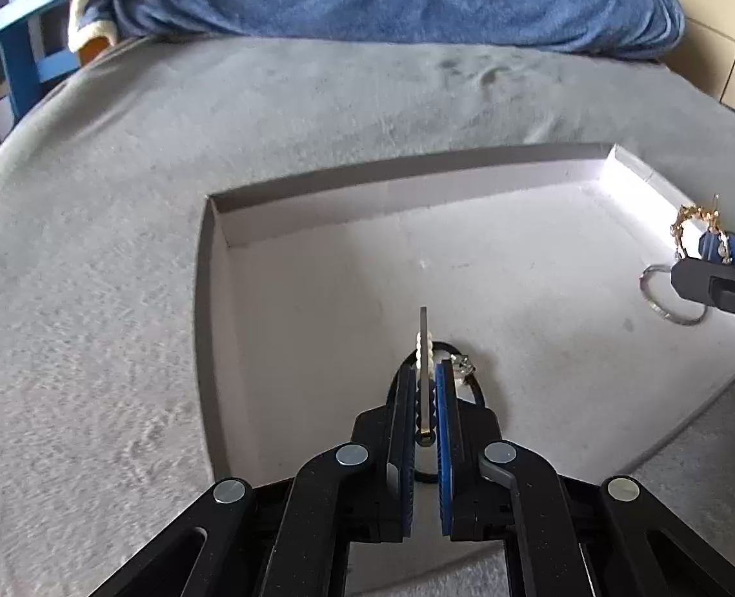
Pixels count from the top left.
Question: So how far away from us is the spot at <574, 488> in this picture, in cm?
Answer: Approximately 6.3cm

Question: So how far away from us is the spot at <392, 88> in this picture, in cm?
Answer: Approximately 38.8cm

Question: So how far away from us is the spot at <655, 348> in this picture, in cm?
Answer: Approximately 16.7cm

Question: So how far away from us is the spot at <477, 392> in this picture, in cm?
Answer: Approximately 15.6cm

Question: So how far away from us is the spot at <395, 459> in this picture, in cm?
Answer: Approximately 7.7cm

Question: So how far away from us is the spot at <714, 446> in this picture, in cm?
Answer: Approximately 12.6cm

